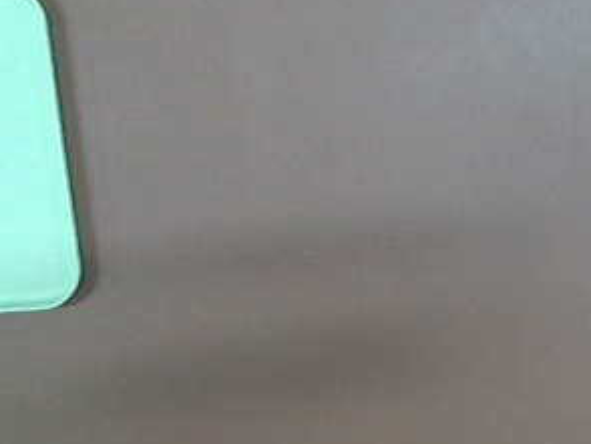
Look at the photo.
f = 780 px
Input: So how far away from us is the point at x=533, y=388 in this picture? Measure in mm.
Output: 629 mm
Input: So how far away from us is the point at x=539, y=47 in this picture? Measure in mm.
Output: 590 mm
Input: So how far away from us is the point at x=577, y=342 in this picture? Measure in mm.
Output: 616 mm
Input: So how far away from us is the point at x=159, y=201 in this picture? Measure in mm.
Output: 668 mm
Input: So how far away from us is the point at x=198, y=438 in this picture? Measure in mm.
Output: 693 mm
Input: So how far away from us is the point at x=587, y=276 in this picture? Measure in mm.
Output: 607 mm
